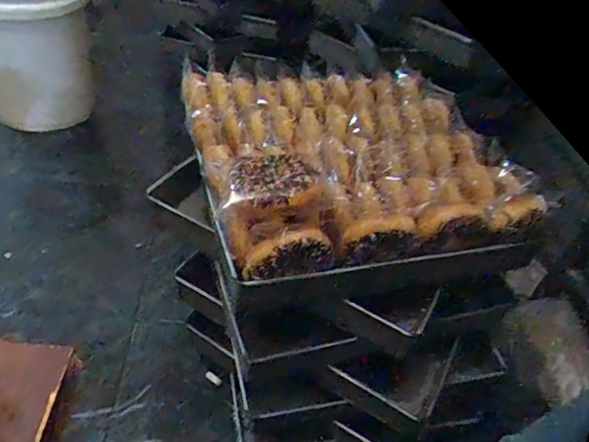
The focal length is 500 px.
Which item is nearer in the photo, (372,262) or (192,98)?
(372,262)

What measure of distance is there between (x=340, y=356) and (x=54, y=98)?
1.09 m

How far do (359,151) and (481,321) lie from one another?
0.30 meters

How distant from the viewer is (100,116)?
124.3 centimetres

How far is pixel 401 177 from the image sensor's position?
62.4 centimetres

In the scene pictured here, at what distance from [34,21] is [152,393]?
3.055 ft

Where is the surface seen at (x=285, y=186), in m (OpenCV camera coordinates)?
(-0.009, -0.034, 0.489)

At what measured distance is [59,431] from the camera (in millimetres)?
769

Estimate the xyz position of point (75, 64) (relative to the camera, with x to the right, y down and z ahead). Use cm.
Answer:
(-55.4, -39.8, 125.7)

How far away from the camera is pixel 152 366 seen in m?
0.89

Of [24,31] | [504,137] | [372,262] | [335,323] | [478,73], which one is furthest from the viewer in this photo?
[24,31]

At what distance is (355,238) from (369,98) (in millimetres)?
307

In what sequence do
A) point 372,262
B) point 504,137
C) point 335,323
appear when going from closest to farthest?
point 372,262
point 335,323
point 504,137

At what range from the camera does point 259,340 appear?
66.1 centimetres

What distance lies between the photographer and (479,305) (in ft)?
2.25

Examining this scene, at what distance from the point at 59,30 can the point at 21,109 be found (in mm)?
276

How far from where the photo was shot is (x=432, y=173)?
64.6 cm

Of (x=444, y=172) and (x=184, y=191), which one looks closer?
(x=444, y=172)

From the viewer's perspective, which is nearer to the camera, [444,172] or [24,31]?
[444,172]

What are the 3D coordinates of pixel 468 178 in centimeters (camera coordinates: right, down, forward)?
(22.4, -5.5, 64.0)

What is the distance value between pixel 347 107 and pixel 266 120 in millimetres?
139

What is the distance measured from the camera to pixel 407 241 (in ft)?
1.80

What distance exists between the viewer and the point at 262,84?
2.428ft
